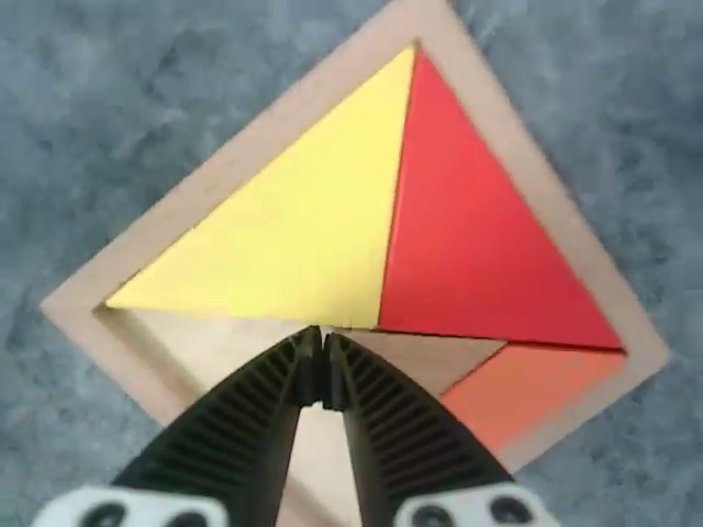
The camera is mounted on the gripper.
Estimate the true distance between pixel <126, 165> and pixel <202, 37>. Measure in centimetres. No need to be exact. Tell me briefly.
Roughly 4 cm.

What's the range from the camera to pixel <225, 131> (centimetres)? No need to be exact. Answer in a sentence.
It's 13 cm away.

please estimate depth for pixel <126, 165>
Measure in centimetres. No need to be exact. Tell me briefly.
Somewhere near 13 cm.

